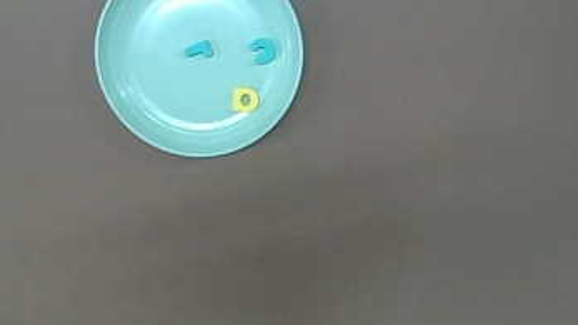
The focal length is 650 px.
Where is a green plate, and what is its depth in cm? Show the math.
Pixel: (199, 52)
Edges: (95, 52), (302, 52)
Size in pixels = 302 - 95 = 207 px
True size ~ 19.7 cm
Depth = focal length * true size / size in pixels = 650 * 19.7 / 207 = 61.9 cm
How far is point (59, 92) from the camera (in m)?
0.646
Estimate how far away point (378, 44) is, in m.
0.634
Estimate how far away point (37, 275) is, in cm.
68.0
